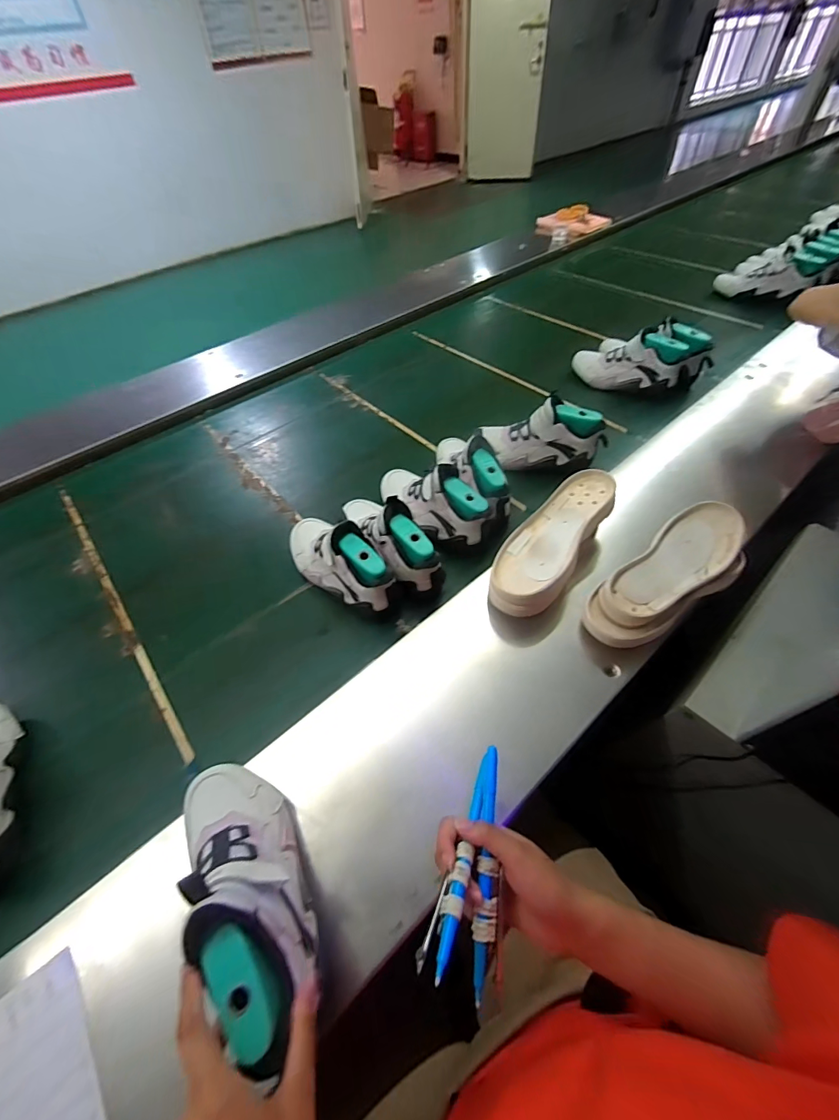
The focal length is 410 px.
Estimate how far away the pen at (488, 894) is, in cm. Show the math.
Opposite edges: (490, 746), (481, 1005)
Physical span parallel to the image plane ≈ 21.0 cm
Apparent span = √((490 − 481)² + (1005 − 746)²) = 259 px
Depth = focal length × physical span / apparent span = 410 × 21.0 / 259 = 33.2 cm
